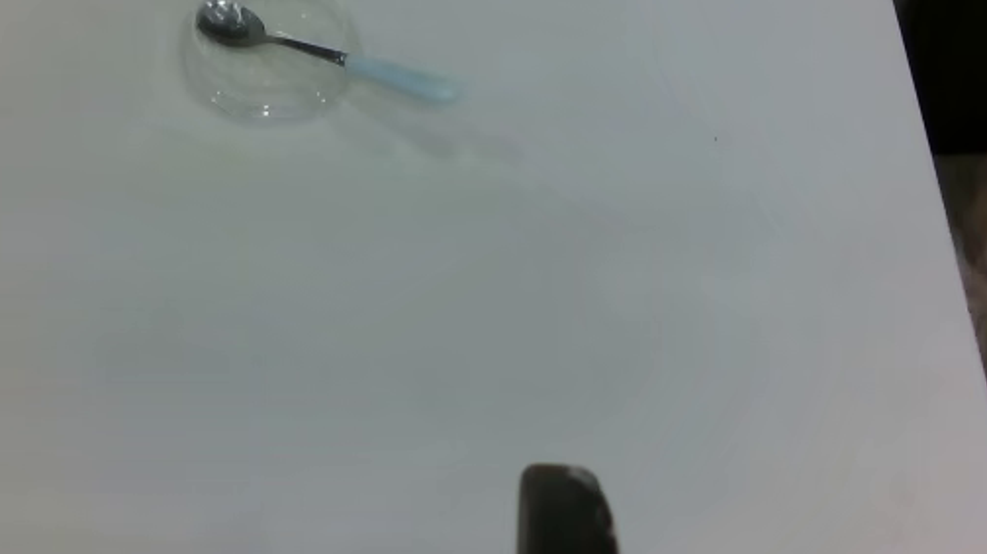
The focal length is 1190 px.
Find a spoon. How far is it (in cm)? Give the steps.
Location: (224, 20)
Edge pixels: (199, 8), (439, 103)
Size in the image = sqrt((439 - 199)^2 + (103 - 8)^2) = 258 px
Real size ≈ 12.7 cm
Depth = focal length * real size / size in the image = 1190 * 12.7 / 258 = 58.6 cm
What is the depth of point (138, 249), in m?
0.52
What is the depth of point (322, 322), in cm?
50.5
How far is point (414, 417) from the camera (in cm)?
48.5
